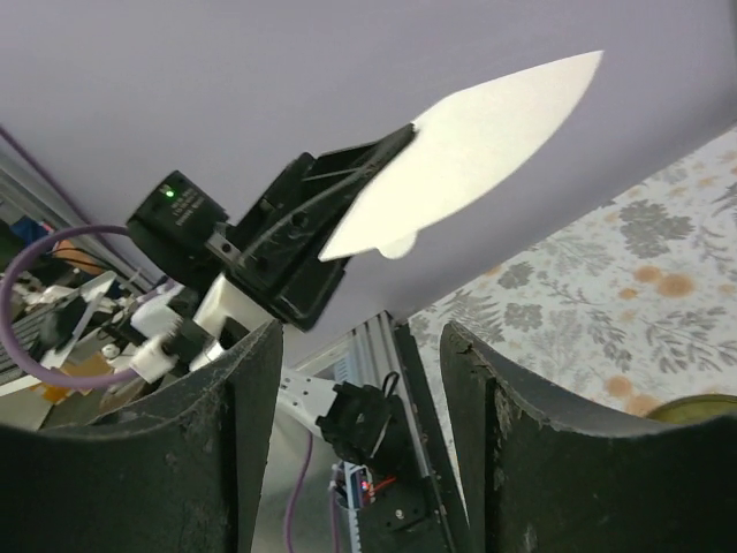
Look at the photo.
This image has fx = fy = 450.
Looking at this photo, what's the depth of the point at (x=290, y=201)? In inches, please. Answer: 11.0 inches
I'm trying to tell which is farther from the camera, the point at (x=308, y=384) or the point at (x=258, y=250). Answer: the point at (x=308, y=384)
Determine whether the point at (x=151, y=129) is positioned at a distance of less than 17 inches from the camera. Answer: no
Determine the distance from the point at (x=121, y=73) to the point at (x=151, y=129). In inches, please. Answer: 3.1 inches
What's the distance to the point at (x=27, y=148) from the camera position? In inches, please. Answer: 25.5 inches
